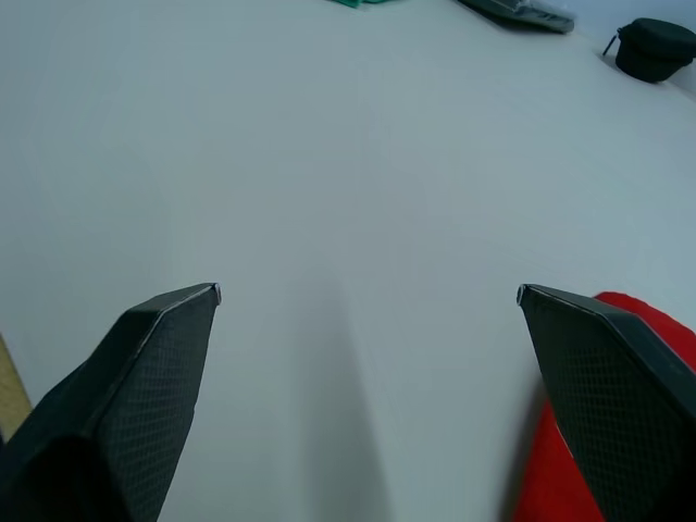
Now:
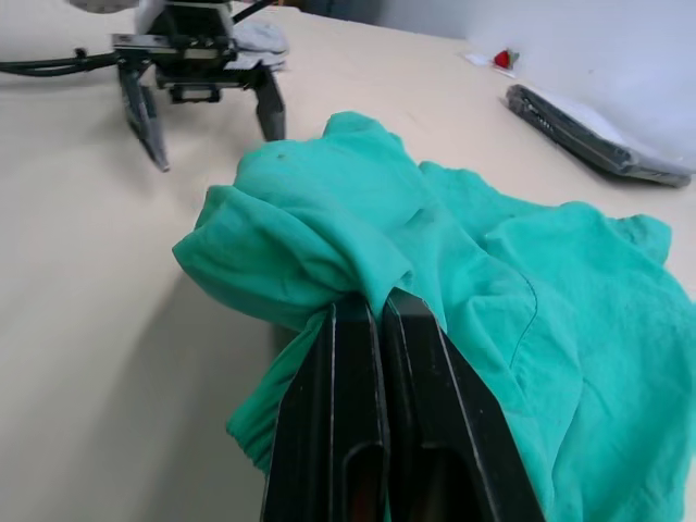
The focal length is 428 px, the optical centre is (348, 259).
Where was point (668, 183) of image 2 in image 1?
[556, 28]
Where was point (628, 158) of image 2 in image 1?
[518, 4]
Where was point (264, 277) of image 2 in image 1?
out of view
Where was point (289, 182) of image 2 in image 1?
out of view
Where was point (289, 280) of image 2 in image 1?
out of view
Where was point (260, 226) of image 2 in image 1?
out of view
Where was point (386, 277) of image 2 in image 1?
out of view
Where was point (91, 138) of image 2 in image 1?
out of view
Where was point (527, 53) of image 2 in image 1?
out of view
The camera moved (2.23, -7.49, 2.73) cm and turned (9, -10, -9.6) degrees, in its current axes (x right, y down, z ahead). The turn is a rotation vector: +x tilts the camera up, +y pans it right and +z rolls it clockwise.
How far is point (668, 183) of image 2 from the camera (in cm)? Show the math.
Same point in image 1: (556, 28)
Lens distortion: small
Corrected for the turn = (556, 28) rotated by (-9, 10, 9.6) degrees = (673, 133)
Disparity in y = 133 - 183 = -50 px
Pixels from centre = 133 - 259 = -126 px
Depth = (focal length × move down - pixels from centre × move ahead) / disparity = (428 × (-7.49) - (-126) × 2.73) / (-50) = (-3205.72 - (-343.98)) / (-50) = -2861.74 / (-50) = 57.2 cm
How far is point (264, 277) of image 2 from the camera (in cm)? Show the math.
Same point in image 1: out of view, so can't triangulate
Depth by eye ≈ 10.2 cm
